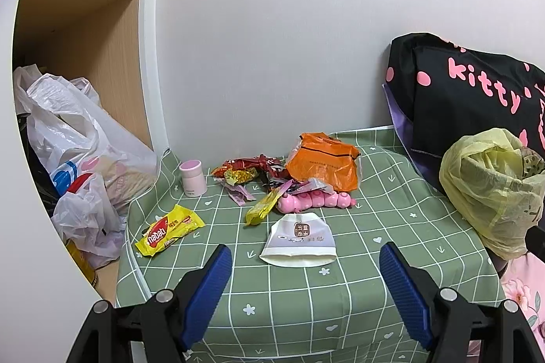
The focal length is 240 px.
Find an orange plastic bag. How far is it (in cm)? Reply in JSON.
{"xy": [325, 166], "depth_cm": 45.5}
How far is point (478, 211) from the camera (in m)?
0.330
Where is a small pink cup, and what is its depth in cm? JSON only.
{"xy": [192, 177], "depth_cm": 45.4}
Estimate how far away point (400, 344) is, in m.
0.387
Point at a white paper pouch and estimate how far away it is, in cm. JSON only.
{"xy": [300, 246], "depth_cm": 31.7}
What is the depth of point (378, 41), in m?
0.481
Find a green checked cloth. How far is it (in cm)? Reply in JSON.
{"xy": [291, 290], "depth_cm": 27.5}
